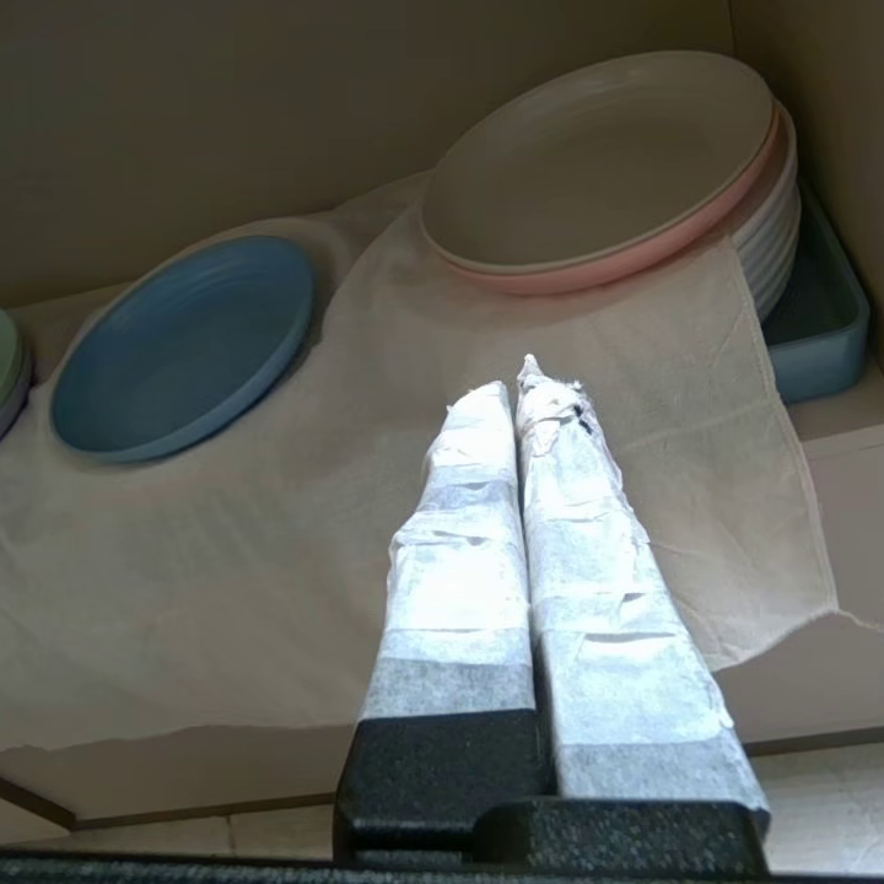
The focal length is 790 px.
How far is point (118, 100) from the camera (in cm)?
62.0
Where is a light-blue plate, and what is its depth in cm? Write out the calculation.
Location: (186, 351)
Edges: (84, 454), (294, 244)
Apparent size = √((294 - 84)² + (454 - 244)²) = 297 px
True size ≈ 19.1 cm
Depth = focal length · true size / apparent size = 790 · 19.1 / 297 = 50.8 cm
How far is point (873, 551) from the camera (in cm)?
45.3
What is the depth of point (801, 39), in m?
0.392
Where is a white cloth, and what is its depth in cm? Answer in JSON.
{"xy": [93, 603], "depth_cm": 49.9}
